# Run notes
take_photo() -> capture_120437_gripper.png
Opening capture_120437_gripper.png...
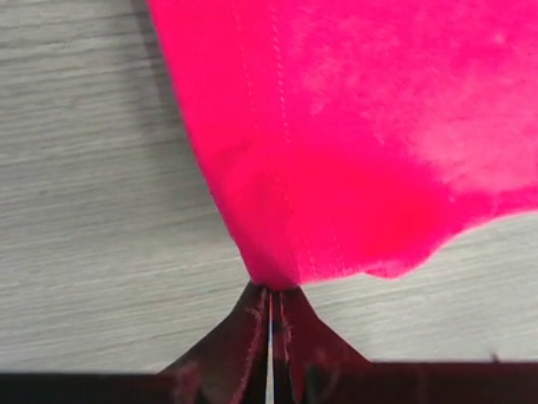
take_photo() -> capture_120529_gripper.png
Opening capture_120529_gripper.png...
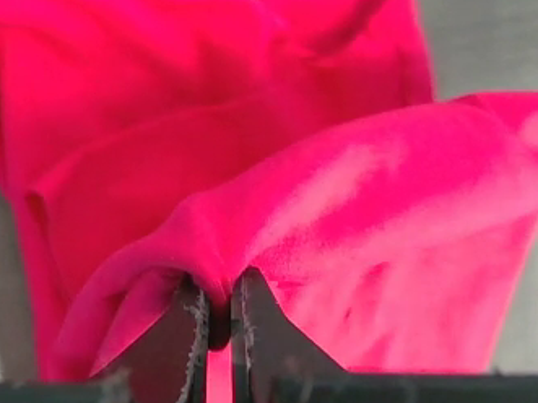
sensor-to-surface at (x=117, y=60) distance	229 mm
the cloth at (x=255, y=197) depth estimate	156 mm
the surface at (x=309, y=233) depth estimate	169 mm
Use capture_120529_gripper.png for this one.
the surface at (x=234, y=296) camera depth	123 mm
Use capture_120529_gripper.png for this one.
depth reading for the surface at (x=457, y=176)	206 mm
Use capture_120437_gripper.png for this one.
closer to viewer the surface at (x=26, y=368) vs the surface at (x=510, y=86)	the surface at (x=510, y=86)
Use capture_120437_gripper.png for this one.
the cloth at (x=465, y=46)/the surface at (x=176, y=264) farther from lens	the surface at (x=176, y=264)
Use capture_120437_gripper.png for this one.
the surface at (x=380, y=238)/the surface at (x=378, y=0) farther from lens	the surface at (x=380, y=238)
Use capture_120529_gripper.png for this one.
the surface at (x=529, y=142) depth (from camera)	231 mm
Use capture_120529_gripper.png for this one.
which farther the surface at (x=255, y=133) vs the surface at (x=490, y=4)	the surface at (x=490, y=4)
